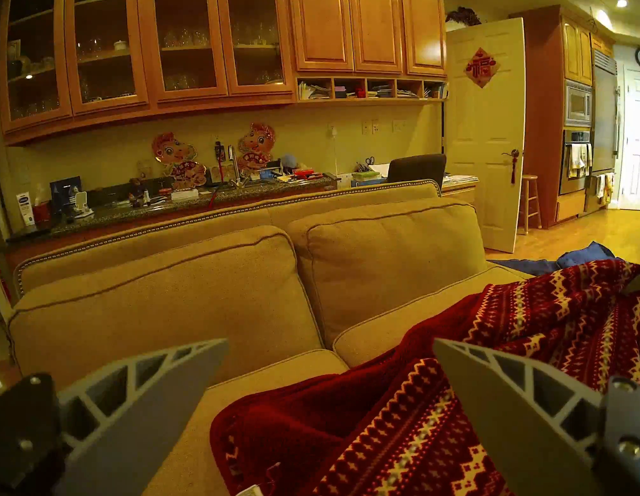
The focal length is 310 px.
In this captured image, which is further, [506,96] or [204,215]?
[506,96]

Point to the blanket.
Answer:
(430, 449)

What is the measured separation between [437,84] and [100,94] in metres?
2.397

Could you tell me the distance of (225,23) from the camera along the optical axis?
164.2 cm

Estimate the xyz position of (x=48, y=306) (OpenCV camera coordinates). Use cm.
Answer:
(-54.6, 11.4, 54.5)

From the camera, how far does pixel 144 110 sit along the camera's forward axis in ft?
5.261

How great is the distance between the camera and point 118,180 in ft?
6.130

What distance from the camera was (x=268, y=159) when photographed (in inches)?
87.51

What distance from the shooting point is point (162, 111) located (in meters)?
1.644

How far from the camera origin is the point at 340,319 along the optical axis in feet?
2.481

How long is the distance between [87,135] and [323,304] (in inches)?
75.48

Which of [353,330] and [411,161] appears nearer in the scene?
[353,330]

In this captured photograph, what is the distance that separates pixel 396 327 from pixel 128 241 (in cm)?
69.3

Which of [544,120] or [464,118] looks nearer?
[464,118]

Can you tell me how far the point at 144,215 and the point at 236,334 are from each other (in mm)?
1059

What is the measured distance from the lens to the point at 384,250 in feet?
2.639

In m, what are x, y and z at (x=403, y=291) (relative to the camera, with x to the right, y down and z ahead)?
(0.215, 0.112, 0.782)

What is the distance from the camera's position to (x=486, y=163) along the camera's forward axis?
8.614ft
